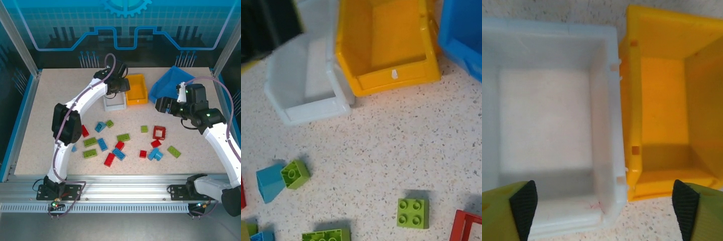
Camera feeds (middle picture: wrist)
How far ahead along the tool axis is the green brick near 413,213 from the TCP? Tell me briefly.
Something like 0.171 m.

Tell me whether the green brick near 413,213 sits left of the fingers.
No.

